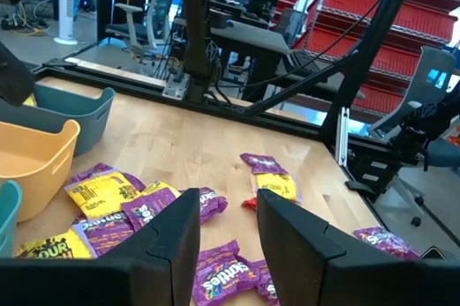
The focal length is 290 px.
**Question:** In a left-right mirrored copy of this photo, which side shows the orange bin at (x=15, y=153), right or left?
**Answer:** Right.

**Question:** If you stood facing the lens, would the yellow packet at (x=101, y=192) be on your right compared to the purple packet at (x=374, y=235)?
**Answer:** Yes.

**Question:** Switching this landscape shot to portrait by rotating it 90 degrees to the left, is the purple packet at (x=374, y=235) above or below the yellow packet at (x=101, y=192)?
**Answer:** Above.

